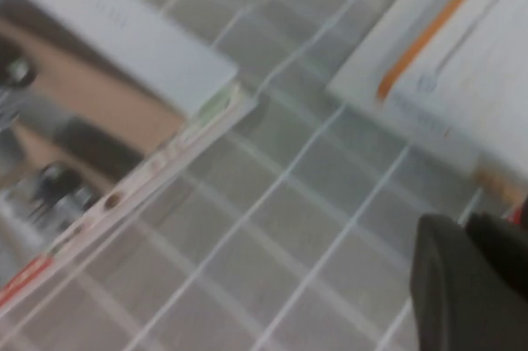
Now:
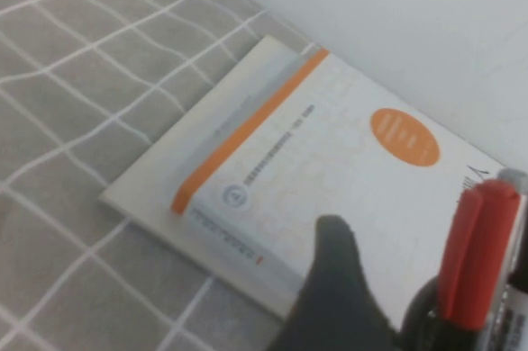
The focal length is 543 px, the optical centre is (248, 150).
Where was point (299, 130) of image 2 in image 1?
[486, 19]
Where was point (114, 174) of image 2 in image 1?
[332, 72]
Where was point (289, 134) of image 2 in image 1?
[476, 24]
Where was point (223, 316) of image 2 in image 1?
[417, 172]
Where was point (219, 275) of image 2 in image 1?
[414, 144]
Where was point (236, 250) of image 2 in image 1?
[427, 126]
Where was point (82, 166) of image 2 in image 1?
[308, 68]
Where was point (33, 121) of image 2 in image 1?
[272, 36]
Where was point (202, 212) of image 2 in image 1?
[400, 98]
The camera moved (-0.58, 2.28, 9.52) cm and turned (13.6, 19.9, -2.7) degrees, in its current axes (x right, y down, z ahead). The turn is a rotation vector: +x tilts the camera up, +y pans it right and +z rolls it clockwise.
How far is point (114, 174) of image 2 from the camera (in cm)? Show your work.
Same point in image 1: (332, 72)
Lens distortion: small
With the camera's turn undone = (332, 72) rotated by (-13.6, -19.9, 2.7) degrees = (141, 202)
Shift in y = 202 - 174 = 28 px
Pixels from centre = 202 - 150 = 52 px
Depth = (focal length * move down - pixels from centre * move ahead) / shift = (543 * 2.28 - 52 * 9.52) / 28 = (1238.04 - 495.04) / 28 = 743 / 28 = 26.5 cm
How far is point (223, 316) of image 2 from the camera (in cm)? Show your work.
Same point in image 1: (417, 172)
Lens distortion: small
With the camera's turn undone = (417, 172) rotated by (-13.6, -19.9, 2.7) degrees = (221, 306)
Shift in y = 306 - 316 = -10 px
Pixels from centre = 306 - 150 = 156 px
Depth = (focal length * move down - pixels from centre * move ahead) / shift = (543 * 2.28 - 156 * 9.52) / (-10) = (1238.04 - 1485.12) / (-10) = -247.08 / (-10) = 24.7 cm
